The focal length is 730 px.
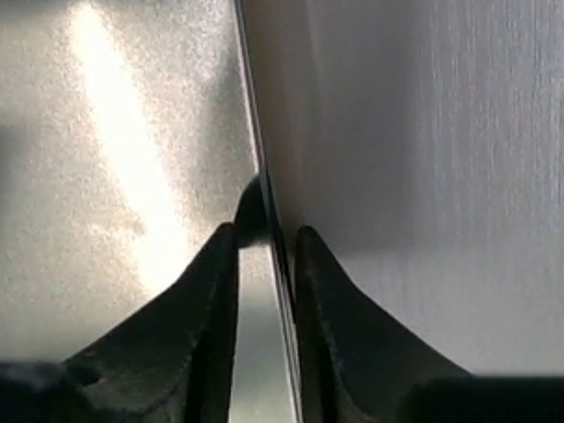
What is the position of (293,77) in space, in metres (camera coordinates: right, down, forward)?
(0.002, -0.025, 0.135)

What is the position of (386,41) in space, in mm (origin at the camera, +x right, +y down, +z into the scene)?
(19, -30, 128)

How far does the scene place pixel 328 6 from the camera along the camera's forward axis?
0.127 metres

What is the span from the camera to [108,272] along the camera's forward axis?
16.7 centimetres

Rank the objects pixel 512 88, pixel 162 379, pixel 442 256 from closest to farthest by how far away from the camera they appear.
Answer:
pixel 162 379
pixel 512 88
pixel 442 256

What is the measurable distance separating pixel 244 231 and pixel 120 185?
0.093 feet

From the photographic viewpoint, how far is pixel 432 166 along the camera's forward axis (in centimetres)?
13.9

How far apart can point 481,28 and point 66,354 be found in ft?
0.410

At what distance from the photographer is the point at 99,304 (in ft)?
0.565

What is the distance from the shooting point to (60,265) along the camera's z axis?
0.553 ft

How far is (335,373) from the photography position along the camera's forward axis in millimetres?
77

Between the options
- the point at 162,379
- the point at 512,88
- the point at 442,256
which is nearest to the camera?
the point at 162,379

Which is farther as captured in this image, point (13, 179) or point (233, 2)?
point (13, 179)

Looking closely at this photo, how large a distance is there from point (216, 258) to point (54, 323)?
0.075 meters

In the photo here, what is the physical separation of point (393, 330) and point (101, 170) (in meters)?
0.083

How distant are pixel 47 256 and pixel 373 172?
0.078 meters

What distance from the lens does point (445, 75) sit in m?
0.129

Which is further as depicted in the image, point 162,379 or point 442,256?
point 442,256

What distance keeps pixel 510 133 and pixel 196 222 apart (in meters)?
0.066

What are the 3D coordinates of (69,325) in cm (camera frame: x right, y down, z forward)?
(-5.1, 2.7, 17.7)

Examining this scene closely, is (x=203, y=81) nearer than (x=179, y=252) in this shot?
Yes

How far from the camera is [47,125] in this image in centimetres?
15.0

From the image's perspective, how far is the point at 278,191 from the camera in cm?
14.8
